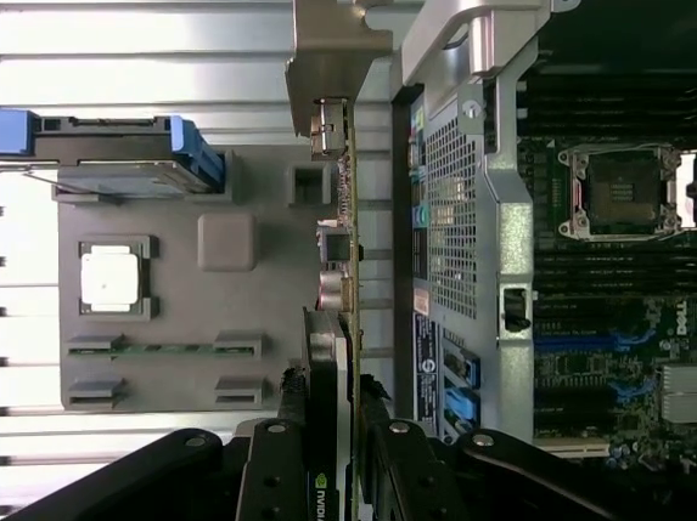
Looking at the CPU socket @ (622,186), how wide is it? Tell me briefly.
Around 8.3 centimetres, I'd say.

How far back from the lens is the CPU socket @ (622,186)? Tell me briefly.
Close to 36.9 centimetres.

